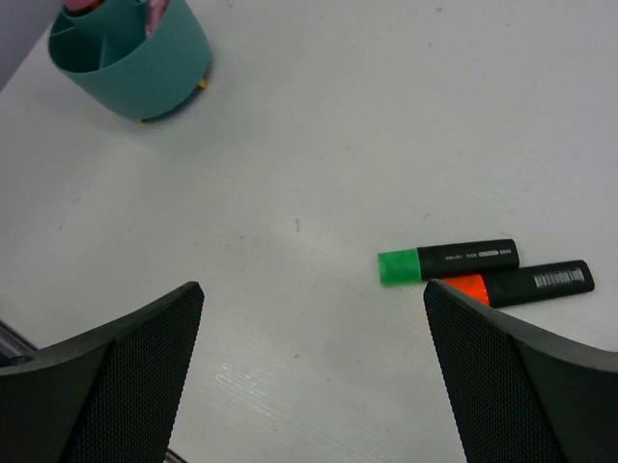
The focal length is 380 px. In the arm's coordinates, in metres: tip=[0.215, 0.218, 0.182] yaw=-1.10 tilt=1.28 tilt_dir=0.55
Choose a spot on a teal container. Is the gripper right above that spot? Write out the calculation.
Teal container: at (138, 76)
Spot straight below the gripper: (374, 338)
Error right in the picture ≈ -0.204 m
Error up in the picture ≈ 0.246 m
Picture right, in the arm's axes = (cos(yaw), sin(yaw)) = (cos(-1.10), sin(-1.10)) = (0.454, -0.891)
Picture up, in the arm's axes = (-sin(yaw), cos(yaw)) = (0.891, 0.454)
Move = error right · picture right + error up · picture up = -0.204 · (0.454, -0.891) + 0.246 · (0.891, 0.454) = (0.127, 0.293) m
Target = tip + move = (0.215, 0.218) + (0.127, 0.293) = (0.342, 0.511) m
Length of the move = √(0.127² + 0.293²) = 0.319 m
Lined up (within 0.02 m)? 0.319 ≥ 0.02, so no
